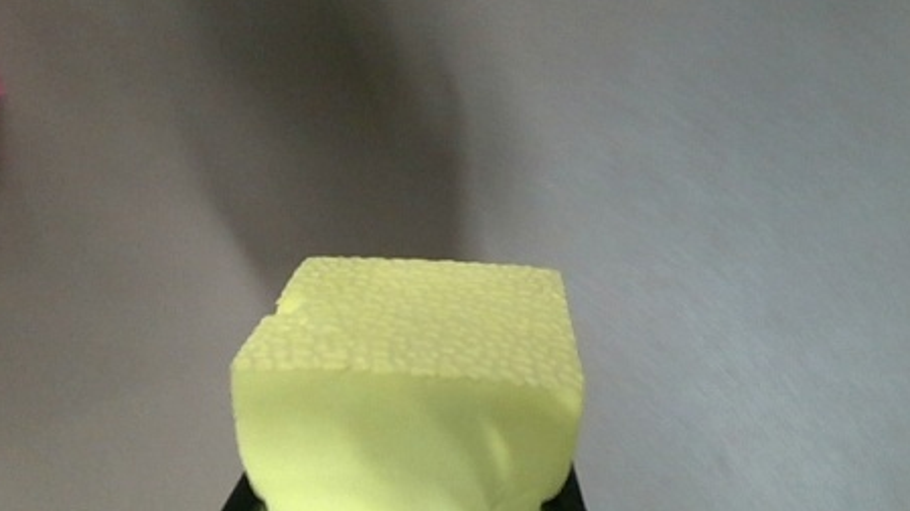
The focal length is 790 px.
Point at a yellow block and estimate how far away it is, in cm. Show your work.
Position in the image: (408, 390)
Edge pixels: (246, 466), (568, 466)
Span in the image = 568 - 246 = 322 px
Real span ~ 5.4 cm
Distance from the camera = focal length * real span / span in the image = 790 * 5.4 / 322 = 13.2 cm
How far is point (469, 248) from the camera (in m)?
0.25
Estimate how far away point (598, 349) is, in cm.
25.0
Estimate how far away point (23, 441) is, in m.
0.27
